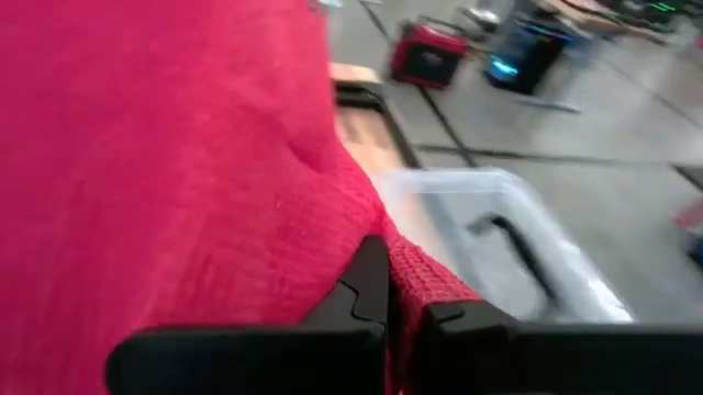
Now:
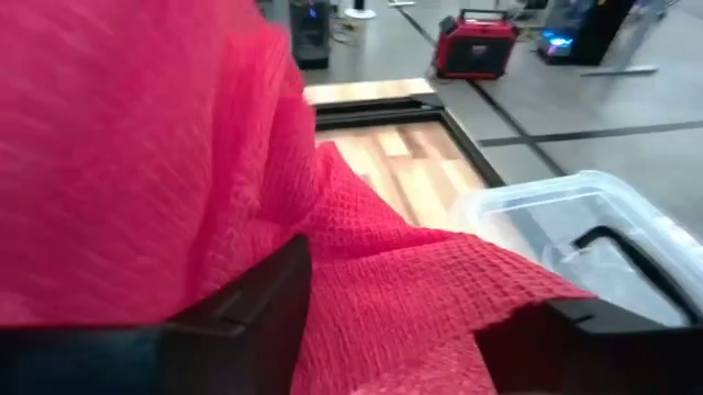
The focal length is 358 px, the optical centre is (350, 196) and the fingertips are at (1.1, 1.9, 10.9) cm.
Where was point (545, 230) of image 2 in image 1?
[450, 215]
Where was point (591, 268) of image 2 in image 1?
[481, 250]
